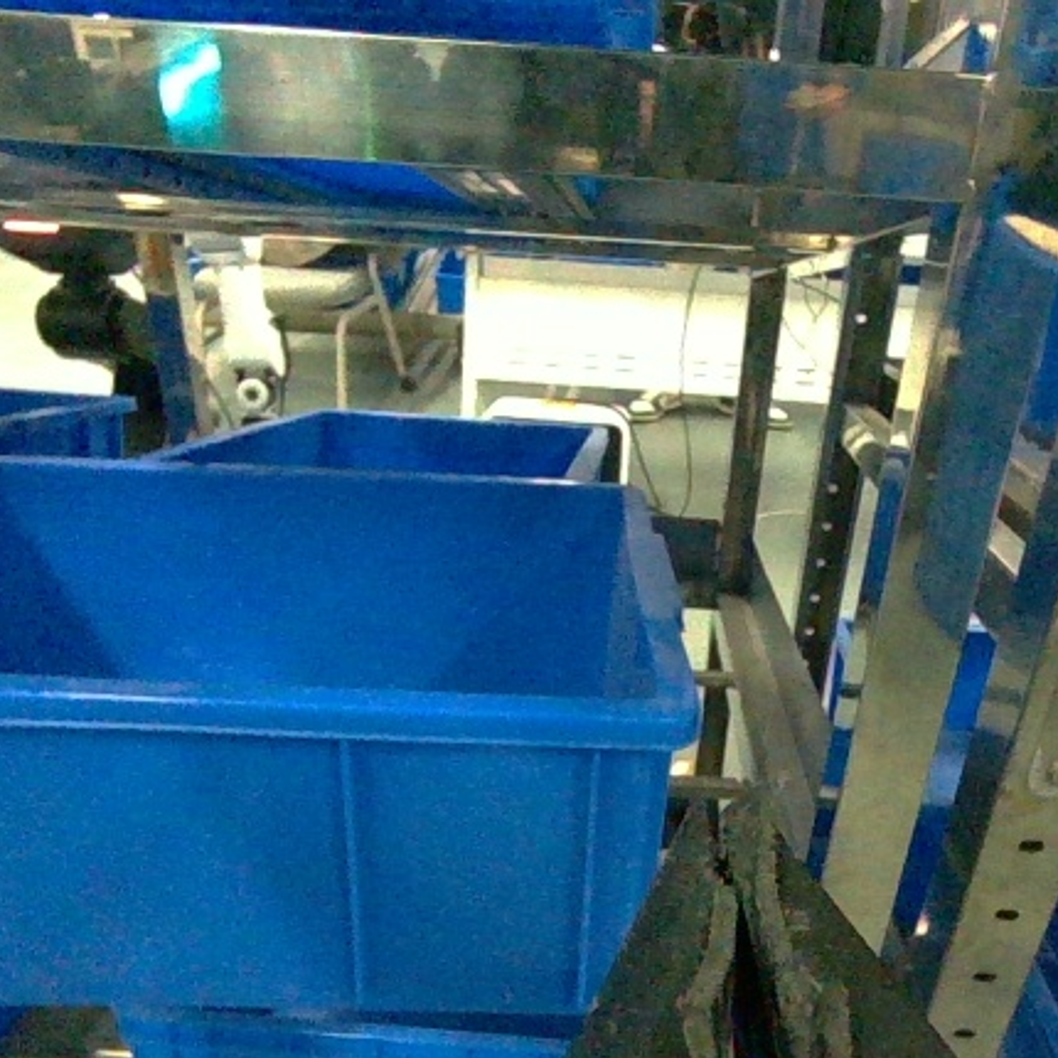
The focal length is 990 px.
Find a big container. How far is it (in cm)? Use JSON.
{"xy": [338, 441], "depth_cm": 113.6}
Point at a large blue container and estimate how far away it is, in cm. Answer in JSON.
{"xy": [190, 736], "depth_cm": 37.2}
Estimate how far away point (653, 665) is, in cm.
41.7
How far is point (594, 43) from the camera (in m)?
0.337
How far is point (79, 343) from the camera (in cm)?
154.6
